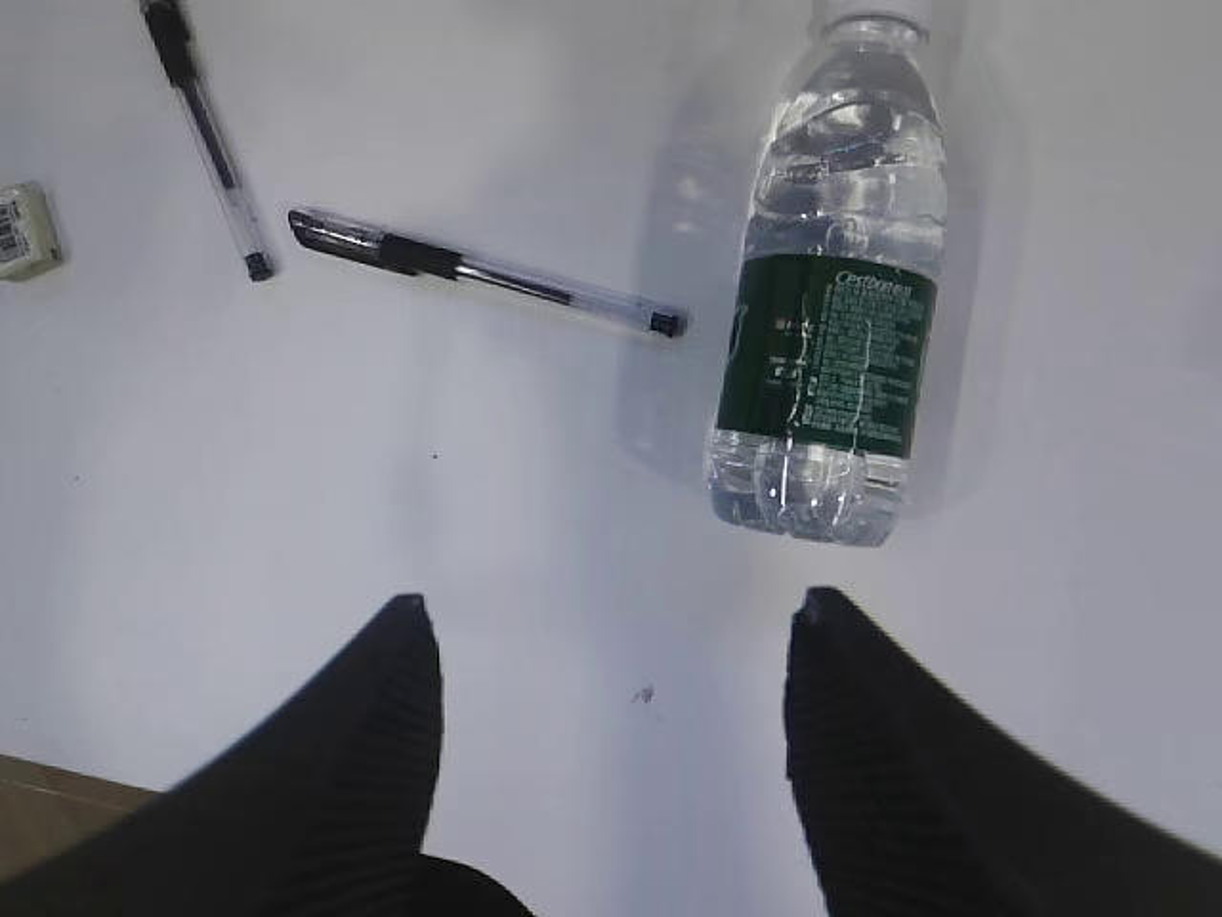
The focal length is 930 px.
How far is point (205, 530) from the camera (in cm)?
36.4
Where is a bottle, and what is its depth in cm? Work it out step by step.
Position in the image: (808, 453)
Edges: (744, 250), (936, 280)
Apparent size = sqrt((936 - 744)**2 + (280 - 250)**2) = 194 px
Actual size ~ 5.8 cm
Depth = focal length * actual size / apparent size = 930 * 5.8 / 194 = 27.8 cm
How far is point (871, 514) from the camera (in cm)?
27.7
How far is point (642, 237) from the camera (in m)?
0.338
